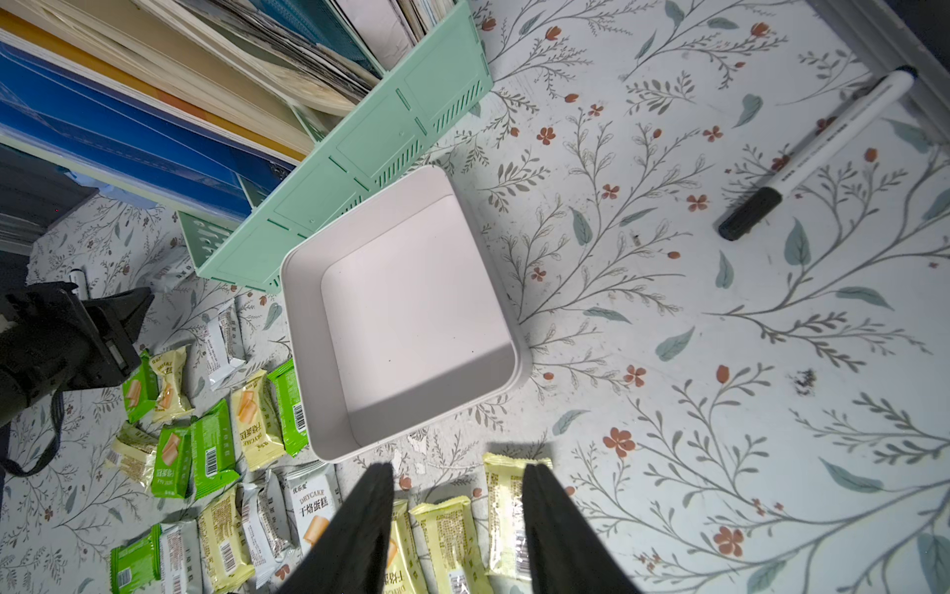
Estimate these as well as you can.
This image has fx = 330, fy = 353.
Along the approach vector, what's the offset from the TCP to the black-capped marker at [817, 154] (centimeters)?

17.9 cm.

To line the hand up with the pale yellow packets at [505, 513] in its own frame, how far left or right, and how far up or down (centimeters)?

Right 3.3 cm and down 16.2 cm.

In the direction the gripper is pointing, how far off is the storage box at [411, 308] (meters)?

0.220 m.

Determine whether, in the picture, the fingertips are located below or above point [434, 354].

Below.

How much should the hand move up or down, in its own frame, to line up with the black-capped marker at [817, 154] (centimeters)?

Up 6.4 cm.

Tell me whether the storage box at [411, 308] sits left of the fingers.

Yes.

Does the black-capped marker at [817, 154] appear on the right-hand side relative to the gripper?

Yes.

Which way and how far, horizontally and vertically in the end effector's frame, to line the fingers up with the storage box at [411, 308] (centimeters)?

Left 5.0 cm and down 7.1 cm.

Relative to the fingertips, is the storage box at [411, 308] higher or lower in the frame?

Higher.

